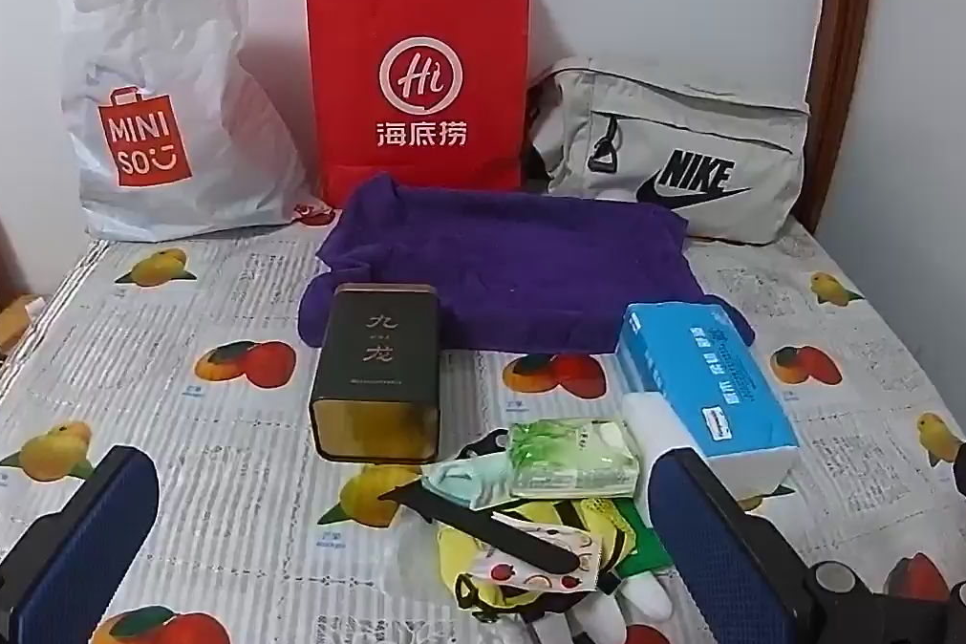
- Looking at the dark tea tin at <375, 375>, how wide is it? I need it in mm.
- 78 mm
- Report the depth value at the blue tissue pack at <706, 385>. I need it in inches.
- It's about 14.0 in away.
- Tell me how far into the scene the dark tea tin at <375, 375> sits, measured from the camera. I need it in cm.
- The dark tea tin at <375, 375> sits about 36.2 cm away.
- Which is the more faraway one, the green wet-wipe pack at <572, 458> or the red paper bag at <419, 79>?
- The red paper bag is deeper.
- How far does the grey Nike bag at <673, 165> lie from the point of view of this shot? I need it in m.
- The depth is 0.588 m.
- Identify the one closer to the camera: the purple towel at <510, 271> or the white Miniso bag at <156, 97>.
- The white Miniso bag, by the look of it.
